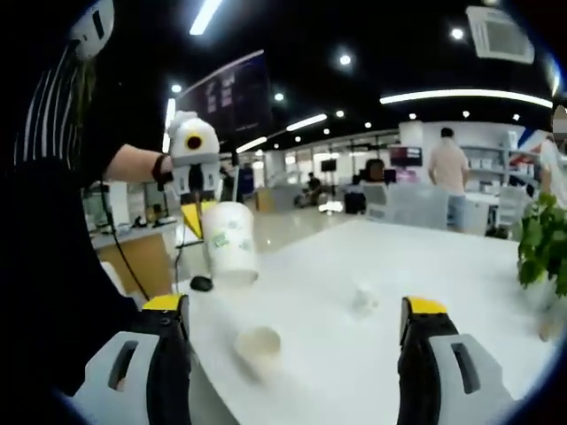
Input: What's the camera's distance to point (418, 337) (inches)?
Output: 2.2in
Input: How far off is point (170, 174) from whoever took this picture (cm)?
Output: 24.1cm
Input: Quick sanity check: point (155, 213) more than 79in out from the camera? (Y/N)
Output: Y
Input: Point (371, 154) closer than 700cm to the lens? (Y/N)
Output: Y
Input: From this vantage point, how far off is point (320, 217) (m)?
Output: 4.824m
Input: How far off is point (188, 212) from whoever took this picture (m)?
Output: 0.212m
